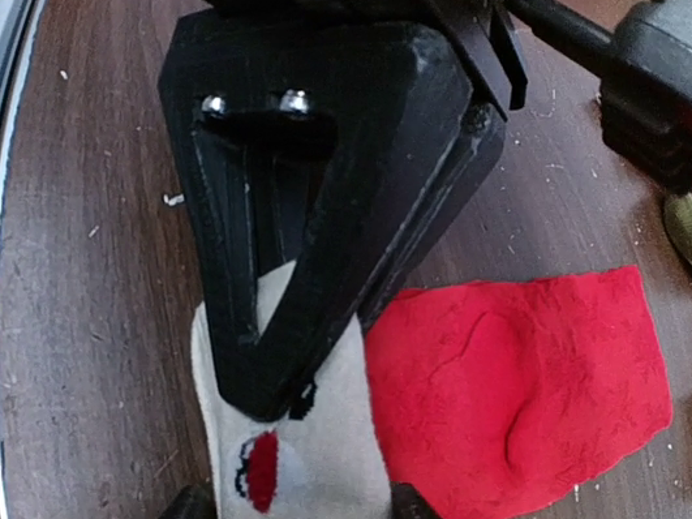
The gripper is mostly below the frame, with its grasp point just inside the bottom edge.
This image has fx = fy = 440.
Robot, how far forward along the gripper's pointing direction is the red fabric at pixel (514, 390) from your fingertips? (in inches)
1.4 in.
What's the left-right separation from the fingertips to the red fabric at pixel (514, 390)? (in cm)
Right 6.8 cm.
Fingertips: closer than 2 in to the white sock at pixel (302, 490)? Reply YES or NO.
YES.
